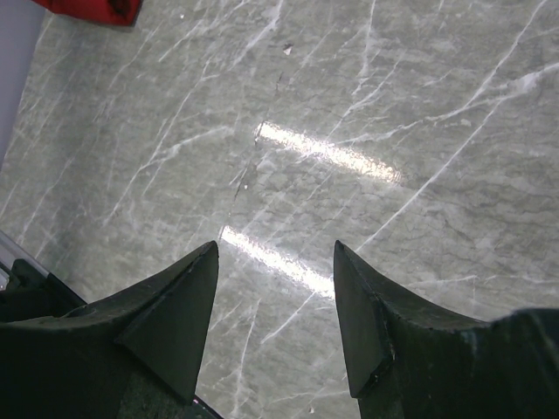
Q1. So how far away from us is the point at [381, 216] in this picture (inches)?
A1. 12.9 inches

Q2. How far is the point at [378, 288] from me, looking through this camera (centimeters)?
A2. 9.2 centimeters

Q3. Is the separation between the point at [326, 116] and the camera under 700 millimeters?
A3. Yep

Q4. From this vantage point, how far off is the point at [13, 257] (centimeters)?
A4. 58.8 centimeters

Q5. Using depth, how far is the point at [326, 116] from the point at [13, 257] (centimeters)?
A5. 59.2 centimeters

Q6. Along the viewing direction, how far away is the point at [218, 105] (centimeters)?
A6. 41.8 centimeters

